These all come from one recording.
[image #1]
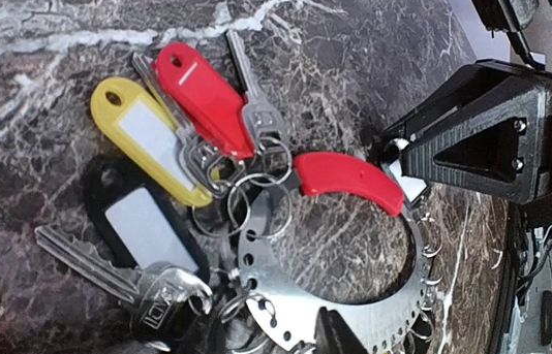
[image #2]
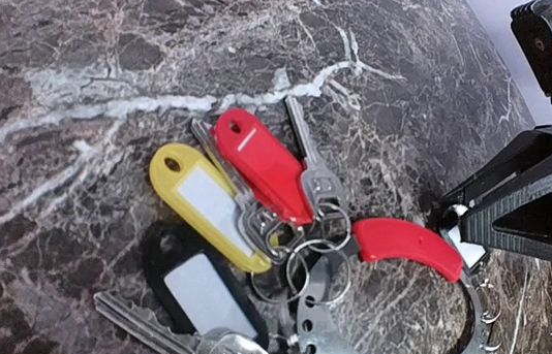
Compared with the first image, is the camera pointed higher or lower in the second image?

higher

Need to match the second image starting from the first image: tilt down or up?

up

